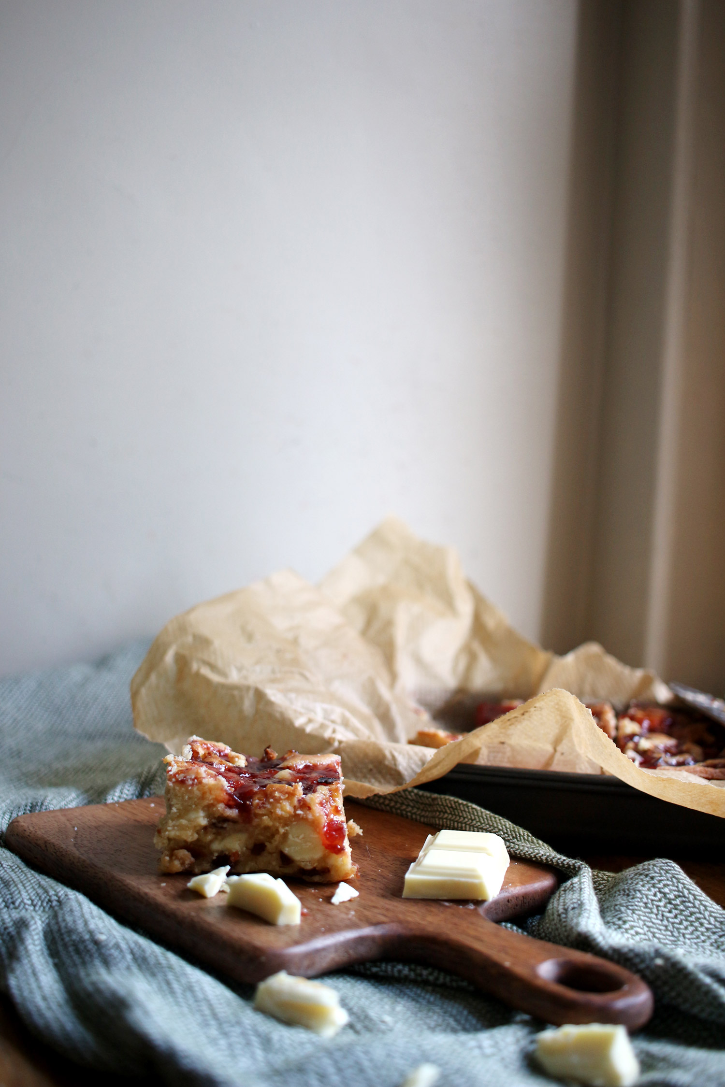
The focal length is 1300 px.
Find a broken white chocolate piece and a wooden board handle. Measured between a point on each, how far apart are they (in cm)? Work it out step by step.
Broken white chocolate piece: pixel (457, 866), depth: about 46.4 cm
Wooden board handle: pixel (535, 974), depth: about 40.7 cm
Difference in the image plane: about 2.8 cm
Depth difference = 46.4 - 40.7 = 5.7 cm
Total distance = sqrt(difference in the image plane^2 + depth difference^2) = sqrt(2.8^2 + 5.7^2) = 6.4 cm
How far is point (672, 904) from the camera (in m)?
0.477
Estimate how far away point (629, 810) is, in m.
0.536
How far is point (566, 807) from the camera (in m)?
0.542
